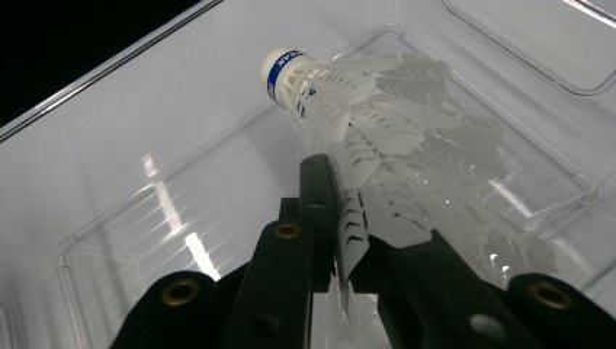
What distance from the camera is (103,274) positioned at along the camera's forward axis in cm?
17.6

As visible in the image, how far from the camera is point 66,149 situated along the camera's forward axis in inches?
8.74

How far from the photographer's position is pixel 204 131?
0.667 ft

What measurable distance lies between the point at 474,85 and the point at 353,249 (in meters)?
0.153

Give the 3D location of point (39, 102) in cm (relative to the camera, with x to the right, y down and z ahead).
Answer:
(-20.8, -5.6, 24.3)

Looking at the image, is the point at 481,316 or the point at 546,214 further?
the point at 546,214

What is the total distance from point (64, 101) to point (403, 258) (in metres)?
0.284

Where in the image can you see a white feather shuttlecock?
[349, 115]

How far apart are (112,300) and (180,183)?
2.82 inches

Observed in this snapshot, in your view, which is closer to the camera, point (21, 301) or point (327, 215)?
point (327, 215)

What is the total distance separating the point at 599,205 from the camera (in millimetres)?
145

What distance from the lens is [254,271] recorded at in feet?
0.198

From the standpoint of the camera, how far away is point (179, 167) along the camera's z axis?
7.68 inches

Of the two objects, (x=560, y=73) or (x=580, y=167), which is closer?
(x=580, y=167)

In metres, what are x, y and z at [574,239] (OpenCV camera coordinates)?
(0.121, 0.029, 0.141)

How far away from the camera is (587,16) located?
0.602 feet

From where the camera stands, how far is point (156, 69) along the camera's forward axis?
0.772 ft

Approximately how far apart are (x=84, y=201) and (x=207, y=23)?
0.507ft
